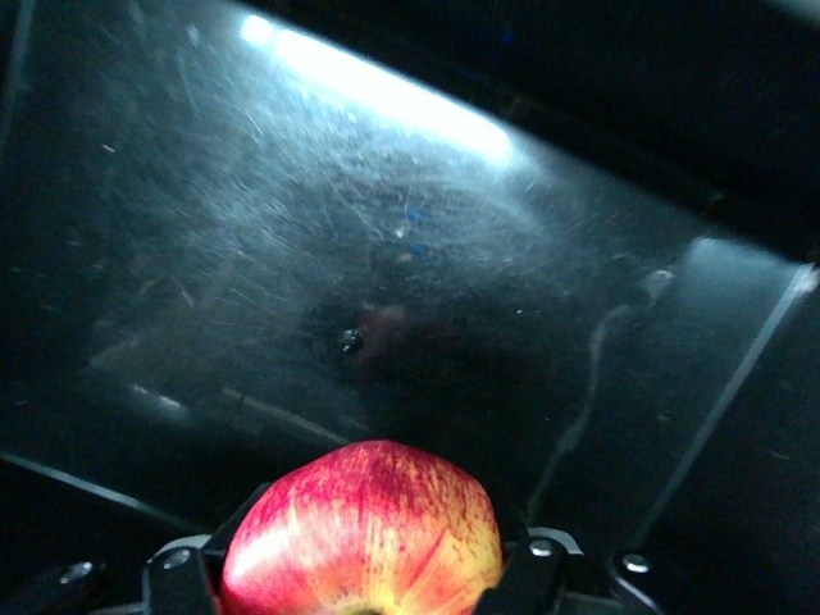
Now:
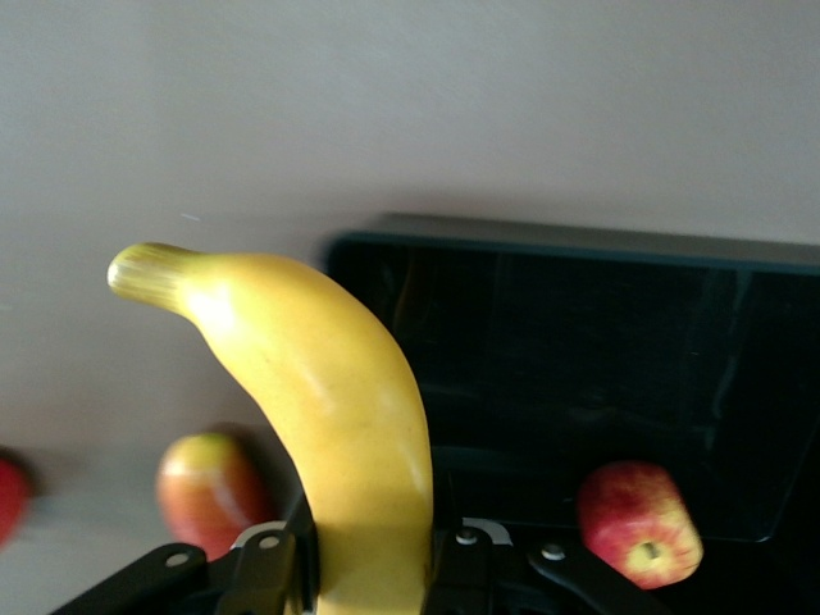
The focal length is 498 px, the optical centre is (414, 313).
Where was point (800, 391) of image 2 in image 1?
[651, 432]
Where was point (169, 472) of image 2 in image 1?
out of view
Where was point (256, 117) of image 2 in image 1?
out of view
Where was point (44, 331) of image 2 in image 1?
out of view
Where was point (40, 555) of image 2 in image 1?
out of view
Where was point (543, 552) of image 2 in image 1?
on the gripper
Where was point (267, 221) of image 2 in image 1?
out of view
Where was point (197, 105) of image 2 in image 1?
out of view
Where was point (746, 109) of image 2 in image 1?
out of view
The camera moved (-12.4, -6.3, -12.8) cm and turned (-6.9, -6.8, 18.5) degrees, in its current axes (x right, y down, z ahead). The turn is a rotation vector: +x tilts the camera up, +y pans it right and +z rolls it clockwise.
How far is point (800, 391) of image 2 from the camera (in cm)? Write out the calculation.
In image 1: (651, 432)
Lens distortion: small
With the camera's turn undone = (651, 432) rotated by (6.9, 6.8, -18.5) degrees = (742, 282)
Parallax in y = 282 - 391 = -109 px
Pixels from centre = 282 - 313 = -31 px
Depth = (focal length * move down - pixels from centre * move ahead) / parallax = (498 * (-6.3) - (-31) * (-12.8)) / (-109) = (-3137.4 - 396.8) / (-109) = -3534.2 / (-109) = 32.4 cm
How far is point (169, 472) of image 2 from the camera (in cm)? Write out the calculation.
In image 1: out of view, so can't triangulate
Depth by eye ≈ 32.2 cm
